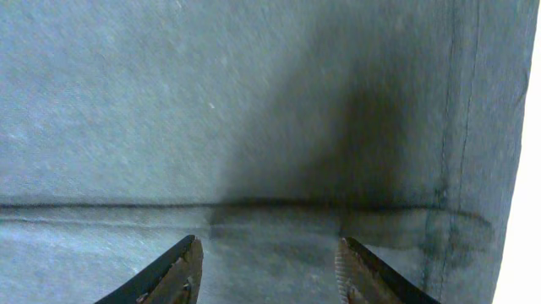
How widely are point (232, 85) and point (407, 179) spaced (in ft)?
0.230

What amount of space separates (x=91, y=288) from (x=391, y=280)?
0.144m

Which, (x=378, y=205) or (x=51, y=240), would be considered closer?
(x=378, y=205)

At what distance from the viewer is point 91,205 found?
126 mm

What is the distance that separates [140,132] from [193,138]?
24 millimetres

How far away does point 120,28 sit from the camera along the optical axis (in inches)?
4.14

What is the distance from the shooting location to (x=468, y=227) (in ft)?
0.310

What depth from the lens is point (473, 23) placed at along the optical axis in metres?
0.082

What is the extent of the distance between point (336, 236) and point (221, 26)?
0.288 feet

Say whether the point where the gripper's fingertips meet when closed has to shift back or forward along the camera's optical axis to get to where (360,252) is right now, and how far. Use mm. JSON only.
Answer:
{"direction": "back", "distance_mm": 17}

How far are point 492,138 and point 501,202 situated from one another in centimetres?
2.3

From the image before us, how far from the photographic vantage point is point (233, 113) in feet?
0.333

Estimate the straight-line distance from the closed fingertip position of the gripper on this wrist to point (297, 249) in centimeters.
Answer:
1.7

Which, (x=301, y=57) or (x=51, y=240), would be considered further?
(x=51, y=240)

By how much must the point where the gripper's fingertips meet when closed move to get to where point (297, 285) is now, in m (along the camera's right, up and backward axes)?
(0.012, -0.020, -0.015)

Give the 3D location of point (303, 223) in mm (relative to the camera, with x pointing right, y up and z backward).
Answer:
(14, -28, -105)

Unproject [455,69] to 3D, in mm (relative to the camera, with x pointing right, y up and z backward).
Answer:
(59, 26, -86)

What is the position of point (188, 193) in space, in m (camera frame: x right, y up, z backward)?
(-0.033, -0.018, -0.113)

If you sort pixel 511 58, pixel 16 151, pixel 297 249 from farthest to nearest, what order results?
pixel 16 151
pixel 297 249
pixel 511 58

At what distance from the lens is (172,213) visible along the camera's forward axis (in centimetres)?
11.5

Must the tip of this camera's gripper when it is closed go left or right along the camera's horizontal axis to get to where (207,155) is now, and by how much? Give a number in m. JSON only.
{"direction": "left", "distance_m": 0.024}

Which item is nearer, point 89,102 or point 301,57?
point 301,57

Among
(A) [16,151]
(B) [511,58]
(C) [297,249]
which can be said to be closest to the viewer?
(B) [511,58]

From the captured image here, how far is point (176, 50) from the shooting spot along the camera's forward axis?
0.337ft

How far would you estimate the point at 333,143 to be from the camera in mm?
97

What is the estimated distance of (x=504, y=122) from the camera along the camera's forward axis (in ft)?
0.283

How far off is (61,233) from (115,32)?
99 millimetres
